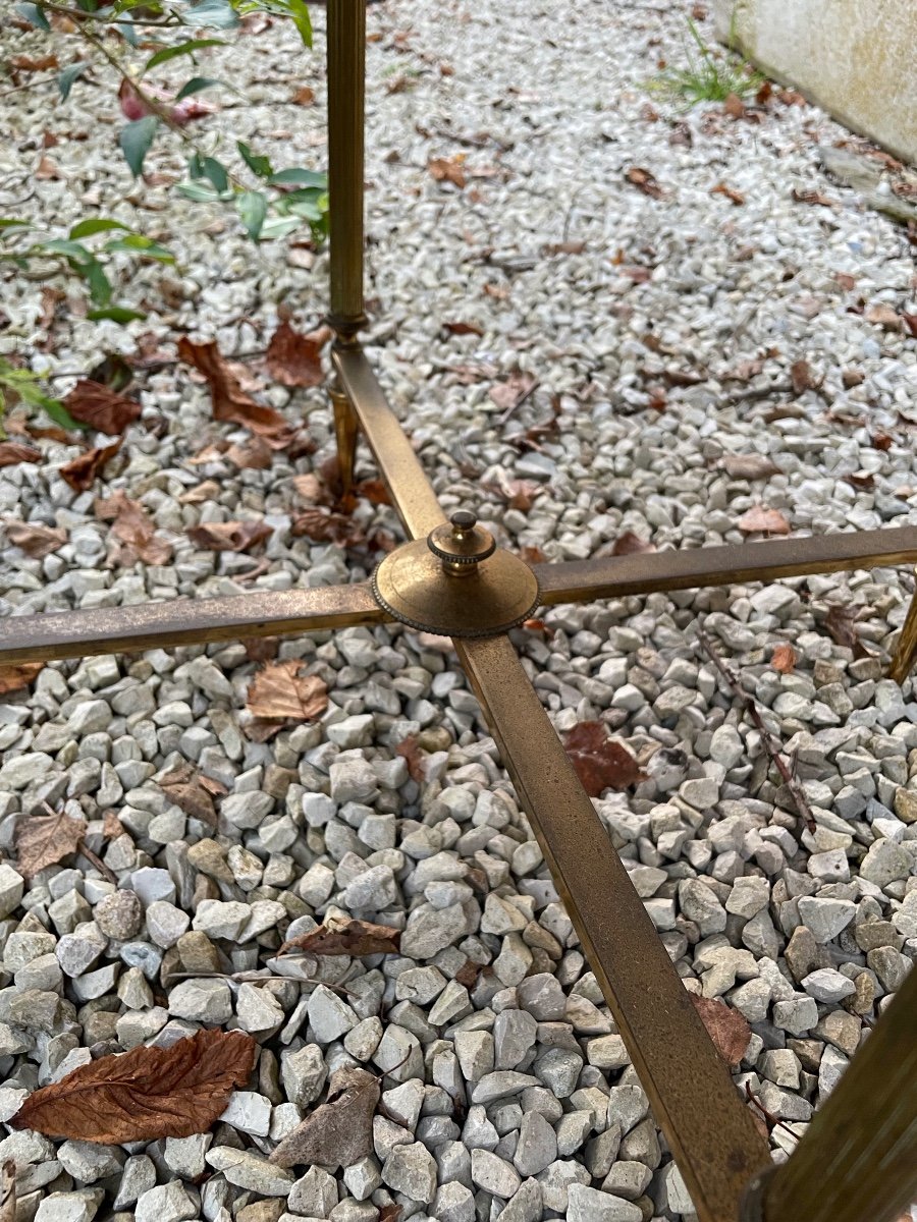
the brass leg at 343,435 distance from lens: 1071 millimetres
estimated 3D distance, the twig on gravel at 763,731 to the brass leg at 343,435: 327 millimetres
the brass leg at 343,435 span across: 13 millimetres
